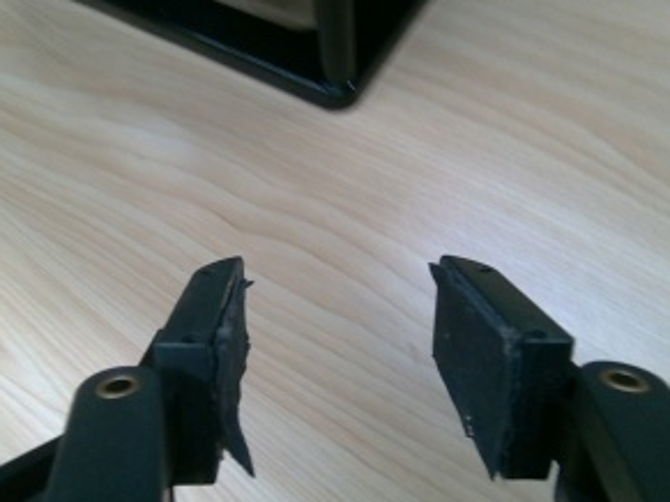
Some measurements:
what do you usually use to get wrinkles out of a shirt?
An iron or steamer
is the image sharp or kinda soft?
Soft, slightly blurry
what is distance of the spot at <305, 146> to the camera
0.248 m
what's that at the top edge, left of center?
It's part of a glossy black object with a rounded corner and a dark upright post.
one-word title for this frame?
Gripper
